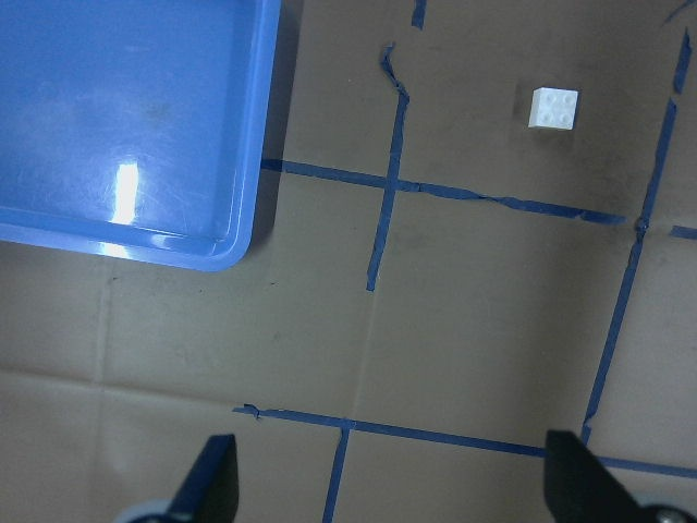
would 30 inches of forward travel leave the gripper short of the blue tray at (134, 100)
no
does the tool need to go right to center on the blue tray at (134, 100)
no
In the gripper's camera frame: up or down to point at the blue tray at (134, 100)?
up
